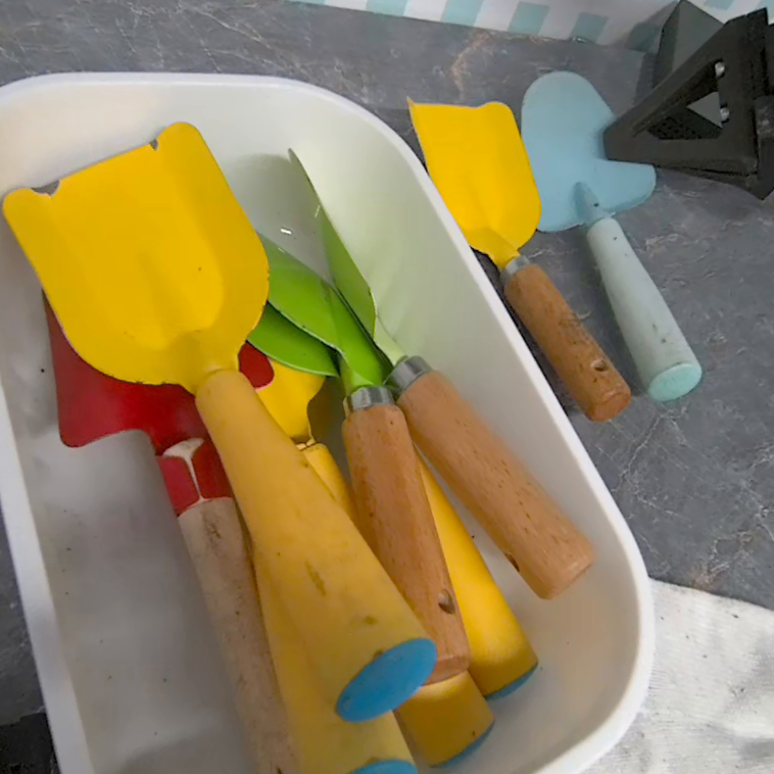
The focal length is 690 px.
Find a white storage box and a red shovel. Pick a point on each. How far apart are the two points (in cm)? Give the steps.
White storage box: at (126, 658), depth ≈ 20.7 cm
Red shovel: at (105, 406), depth ≈ 21.4 cm
Difference across the image ≈ 7.2 cm
Depth difference = 21.4 − 20.7 = 0.7 cm
Distance = √(difference across the image² + depth difference²) = √(7.2² + 0.7²) = 7.2 cm
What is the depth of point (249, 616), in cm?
19.7
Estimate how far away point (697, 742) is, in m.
0.252
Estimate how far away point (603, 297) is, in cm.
37.3
